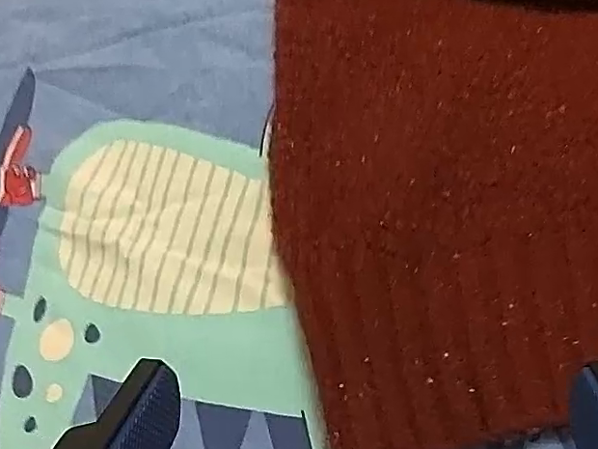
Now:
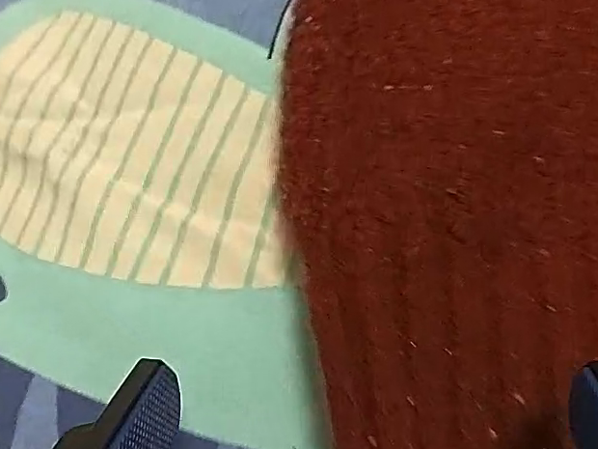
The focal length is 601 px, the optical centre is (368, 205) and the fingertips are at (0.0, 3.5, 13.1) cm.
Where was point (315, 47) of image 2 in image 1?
[285, 145]
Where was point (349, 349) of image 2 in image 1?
[322, 337]
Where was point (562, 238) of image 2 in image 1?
[469, 244]
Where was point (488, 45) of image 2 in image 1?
[403, 120]
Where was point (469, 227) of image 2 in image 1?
[398, 246]
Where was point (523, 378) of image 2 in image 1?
[448, 340]
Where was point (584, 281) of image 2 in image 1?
[489, 271]
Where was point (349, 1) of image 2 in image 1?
[305, 109]
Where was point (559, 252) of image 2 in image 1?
[468, 254]
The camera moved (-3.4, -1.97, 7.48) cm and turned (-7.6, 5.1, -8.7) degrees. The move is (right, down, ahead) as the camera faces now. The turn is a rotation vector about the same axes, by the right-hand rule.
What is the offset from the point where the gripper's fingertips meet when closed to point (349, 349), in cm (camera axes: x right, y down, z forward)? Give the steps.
Match in image 1: (322, 337)
Lens distortion: small
Without the rotation = (322, 337) rotated by (7.6, -5.1, 8.7) degrees = (256, 244)
Shift in y = 244 - 349 = -105 px
Pixels from centre = 244 - 205 = 39 px
Depth = (focal length * move down - pixels from centre * move ahead) / shift = (601 * (-1.97) - 39 * 7.48) / (-105) = (-1183.97 - 291.72) / (-105) = -1475.69 / (-105) = 14.1 cm
Right of the camera = (x - centre x) * depth / focal length = (349 - 368) * 14.1 / 601 = -0.4 cm
Down from the camera = (y - centre y) * depth / focal length = (349 - 205) * 14.1 / 601 = 3.4 cm
Offset = (right, down, depth) - fingertips = (-0.4, 3.4, 14.1) - (0.0, 3.5, 13.1) = (-0.4, -0.1, 1.0) cm
Would closing now pinch that exact spot? maybe
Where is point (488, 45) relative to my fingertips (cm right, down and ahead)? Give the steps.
Match in image 1: (403, 120)
Lens distortion: small
Without the rotation = (403, 120) rotated by (7.6, -5.1, 8.7) degrees = (369, 40)
Shift in x = 369 - 488 = -119 px
Pixels from centre = 369 - 368 = 1 px
Depth = (focal length * move right - pixels from centre * move ahead) / shift = (601 * (-3.4) - 1 * 7.48) / (-119) = (-2043.4 - 7.48) / (-119) = -2050.88 / (-119) = 17.2 cm
Right of the camera: about 3.6 cm
Down from the camera: about -4.8 cm
Offset = (right, down, depth) - fingertips = (3.6, -4.8, 17.2) - (0.0, 3.5, 13.1) = (3.6, -8.3, 4.1) cm
Would closing now pinch that exact spot? no
